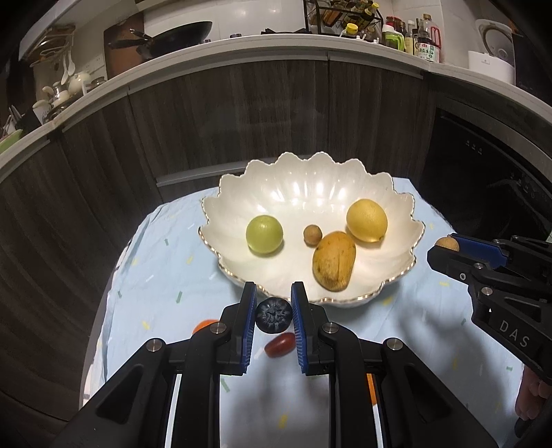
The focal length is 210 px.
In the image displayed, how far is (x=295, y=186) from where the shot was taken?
35.7 centimetres

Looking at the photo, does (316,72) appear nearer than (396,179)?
No

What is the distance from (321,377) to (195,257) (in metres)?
0.222

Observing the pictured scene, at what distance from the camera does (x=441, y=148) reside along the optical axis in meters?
0.507

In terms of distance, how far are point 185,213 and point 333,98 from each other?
1.680 feet

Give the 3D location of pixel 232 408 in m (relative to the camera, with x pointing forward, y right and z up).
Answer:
(0.143, -0.038, -0.160)

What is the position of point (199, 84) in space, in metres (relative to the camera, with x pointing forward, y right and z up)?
(0.447, -0.201, 0.411)

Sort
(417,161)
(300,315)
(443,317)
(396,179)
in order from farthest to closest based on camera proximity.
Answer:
(417,161)
(396,179)
(443,317)
(300,315)

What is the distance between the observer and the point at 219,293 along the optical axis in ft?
0.789

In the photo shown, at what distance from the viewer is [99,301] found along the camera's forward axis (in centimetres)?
64.7

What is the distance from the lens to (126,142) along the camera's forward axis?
1.688 feet

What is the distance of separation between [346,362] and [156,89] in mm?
685

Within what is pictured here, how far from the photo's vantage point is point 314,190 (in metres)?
0.356

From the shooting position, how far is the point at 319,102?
0.517m

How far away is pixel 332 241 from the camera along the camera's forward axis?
0.771ft

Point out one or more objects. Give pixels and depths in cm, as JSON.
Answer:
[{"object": "green round fruit", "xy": [264, 234], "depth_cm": 25.4}, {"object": "yellow-brown mango", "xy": [334, 260], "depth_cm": 22.2}, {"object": "lemon", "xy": [366, 221], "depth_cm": 25.0}, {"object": "dark blueberry", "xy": [273, 315], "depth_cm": 10.6}, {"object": "white scalloped bowl", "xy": [303, 172], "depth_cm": 35.6}]

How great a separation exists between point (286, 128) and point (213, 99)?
0.232m
